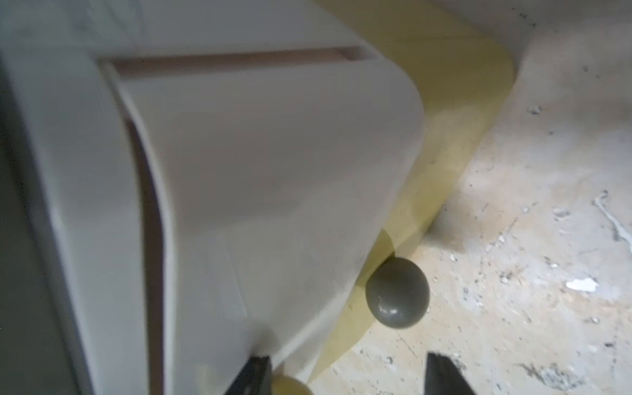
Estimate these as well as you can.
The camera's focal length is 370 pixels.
**Question:** what's the real distance the spot at [532, 133] to the grey knob at [398, 293]
**Answer:** Roughly 0.080 meters in a straight line.

**Question:** Tell me the distance from the viewpoint to the grey knob at [398, 293].
**Answer:** I'd say 0.153 meters.

**Question:** Which is closer: the spot at [607, 111], the spot at [423, 299]?
**Answer:** That's the spot at [607, 111].

**Question:** The spot at [529, 308] to the spot at [525, 148], how far?
**Answer:** Just about 0.067 meters.

